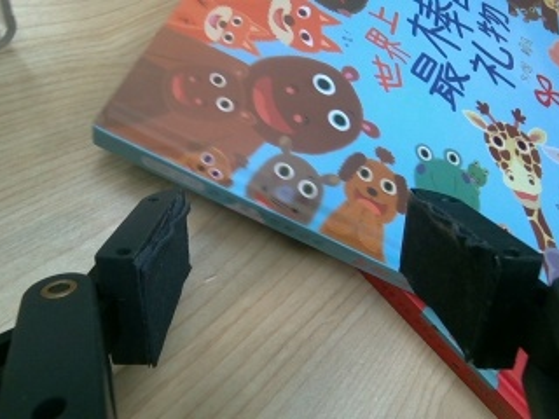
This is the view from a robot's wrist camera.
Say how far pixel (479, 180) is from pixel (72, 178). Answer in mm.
~159 mm
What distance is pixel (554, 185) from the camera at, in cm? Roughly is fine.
It's about 18 cm away.
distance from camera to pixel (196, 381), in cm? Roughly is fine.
Close to 11 cm.
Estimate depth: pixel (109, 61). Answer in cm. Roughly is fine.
That's 14 cm.
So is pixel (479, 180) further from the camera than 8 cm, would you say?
yes
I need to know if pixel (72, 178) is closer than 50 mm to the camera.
no
